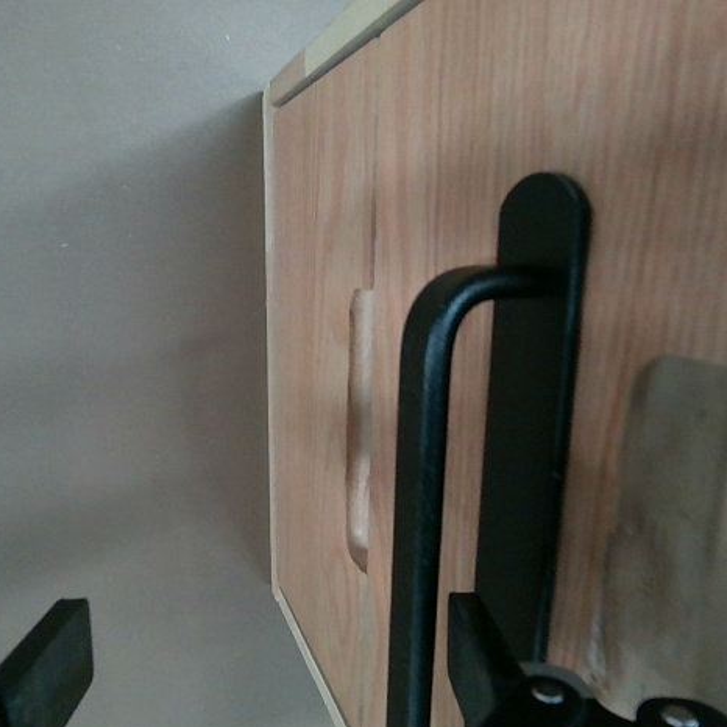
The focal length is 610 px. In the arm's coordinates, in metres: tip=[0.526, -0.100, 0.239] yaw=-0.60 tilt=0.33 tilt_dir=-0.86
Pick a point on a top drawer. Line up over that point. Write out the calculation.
Top drawer: pixel (322, 390)
Spot straight below the gripper: (171, 379)
Offset right in the image: about 0.066 m
Offset up in the image: about 0.012 m
Image right, in the arm's axes = (cos(yaw), sin(yaw)) = (cos(-0.60), sin(-0.60)) = (0.825, -0.565)
Image up, in the arm's axes = (-sin(yaw), cos(yaw)) = (0.565, 0.825)
Move = offset right * image right + offset up * image up = 0.066 * (0.825, -0.565) + 0.012 * (0.565, 0.825) = (0.061, -0.027) m
Goal = tip + move = (0.526, -0.100) + (0.061, -0.027) = (0.587, -0.127) m
Distance to move = sqrt(0.061^2 + (-0.027)^2) = 0.067 m
Lined up already (within 0.02 m)? 0.067 >= 0.02, so no
